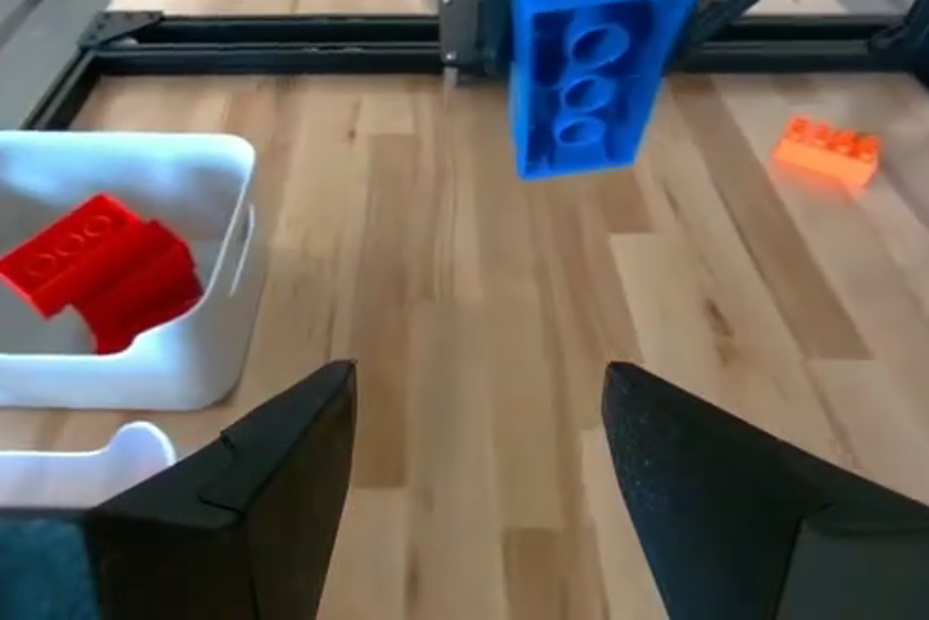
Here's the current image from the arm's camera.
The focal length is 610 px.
**The orange block — how wide is it in reality?
a. 50 millimeters b. 23 millimeters c. 16 millimeters d. 34 millimeters**
d

